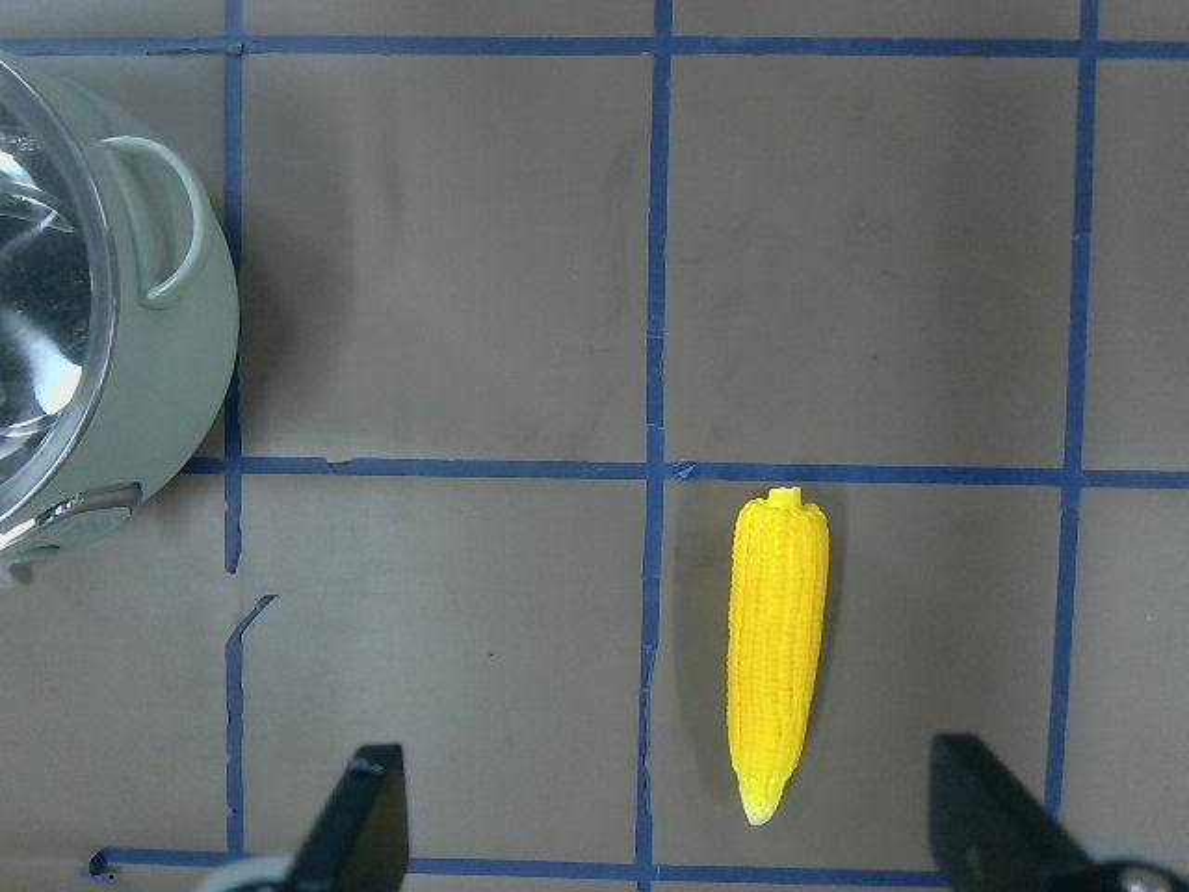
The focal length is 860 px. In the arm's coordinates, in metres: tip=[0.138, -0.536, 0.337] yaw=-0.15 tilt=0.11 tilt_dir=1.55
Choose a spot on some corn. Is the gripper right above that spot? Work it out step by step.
Corn: pixel (783, 534)
Going straight down, the gripper lands at: (634, 552)
Gap right in the image ~ 0.077 m
Gap up in the image ~ 0.014 m
Image right, in the arm's axes = (cos(yaw), sin(yaw)) = (cos(-0.15), sin(-0.15)) = (0.989, -0.149)
Image up, in the arm's axes = (-sin(yaw), cos(yaw)) = (0.149, 0.989)
Move = gap right * image right + gap up * image up = 0.077 * (0.989, -0.149) + 0.014 * (0.149, 0.989) = (0.078, 0.002) m
Target = tip + move = (0.138, -0.536) + (0.078, 0.002) = (0.216, -0.534) m
Length of the move = sqrt(0.078**2 + 0.002**2) = 0.078 m
Lined up (within 0.02 m)? 0.078 >= 0.02, so no
